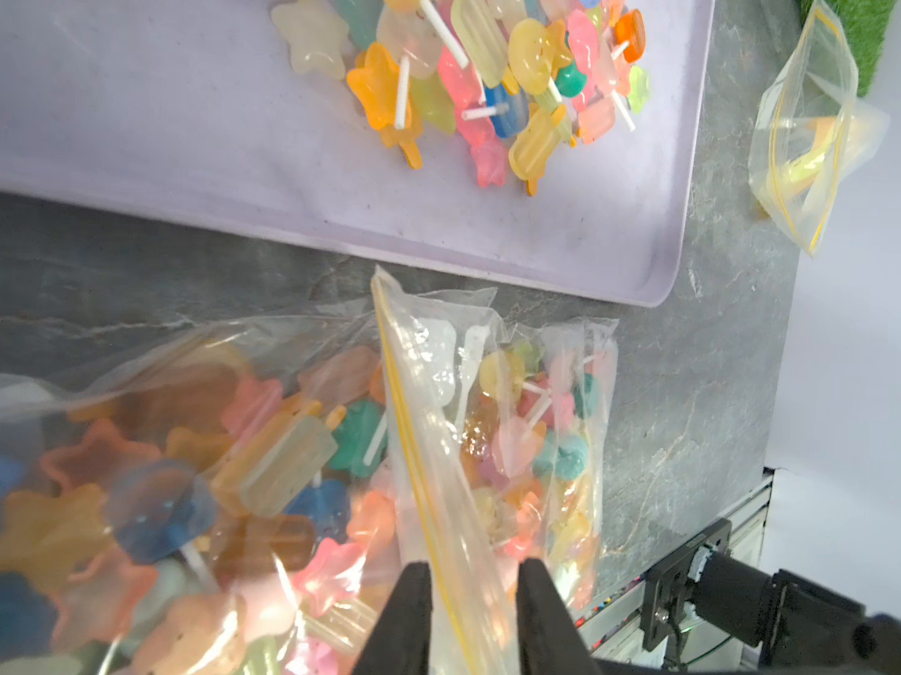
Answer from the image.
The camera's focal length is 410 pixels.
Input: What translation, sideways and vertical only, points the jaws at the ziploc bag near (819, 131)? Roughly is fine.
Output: Right by 28 centimeters; up by 9 centimeters.
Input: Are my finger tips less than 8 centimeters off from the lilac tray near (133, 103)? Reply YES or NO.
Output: NO.
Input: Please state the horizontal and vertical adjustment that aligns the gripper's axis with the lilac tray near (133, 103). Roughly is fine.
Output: Left by 8 centimeters; up by 9 centimeters.
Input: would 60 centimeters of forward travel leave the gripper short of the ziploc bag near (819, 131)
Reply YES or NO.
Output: NO.
